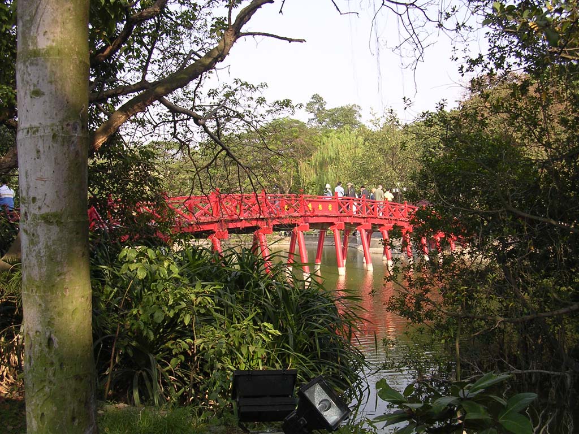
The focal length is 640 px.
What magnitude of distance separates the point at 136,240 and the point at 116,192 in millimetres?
541

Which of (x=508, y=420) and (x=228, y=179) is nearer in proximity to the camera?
(x=508, y=420)

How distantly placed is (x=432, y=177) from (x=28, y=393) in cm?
516

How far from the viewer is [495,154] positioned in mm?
6340

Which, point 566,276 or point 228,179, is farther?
point 228,179

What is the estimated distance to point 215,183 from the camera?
23.6 feet

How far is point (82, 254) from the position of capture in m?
2.28

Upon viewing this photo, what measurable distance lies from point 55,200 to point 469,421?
1618 mm

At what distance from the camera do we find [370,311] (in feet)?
41.7

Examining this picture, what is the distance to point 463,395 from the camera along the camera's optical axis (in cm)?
223

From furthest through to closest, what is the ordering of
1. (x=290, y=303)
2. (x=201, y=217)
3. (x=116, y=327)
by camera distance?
1. (x=201, y=217)
2. (x=290, y=303)
3. (x=116, y=327)

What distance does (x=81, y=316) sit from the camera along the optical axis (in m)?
2.28

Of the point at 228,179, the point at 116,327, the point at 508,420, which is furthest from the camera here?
the point at 228,179

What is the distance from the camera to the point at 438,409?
208 centimetres

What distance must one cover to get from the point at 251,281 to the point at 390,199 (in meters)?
20.1

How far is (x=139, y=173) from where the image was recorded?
6.54 meters

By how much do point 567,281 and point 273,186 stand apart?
3068 mm

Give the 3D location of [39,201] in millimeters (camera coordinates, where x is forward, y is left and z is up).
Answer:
(2178, 856, 53)

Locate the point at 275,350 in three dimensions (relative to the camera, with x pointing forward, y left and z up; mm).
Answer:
(5184, 113, -1086)

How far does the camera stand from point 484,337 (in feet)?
21.7

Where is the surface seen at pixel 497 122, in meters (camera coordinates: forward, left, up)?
(7.86, -2.57, 1.17)

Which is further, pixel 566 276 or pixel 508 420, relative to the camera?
pixel 566 276

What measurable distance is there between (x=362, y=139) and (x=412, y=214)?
1281 inches
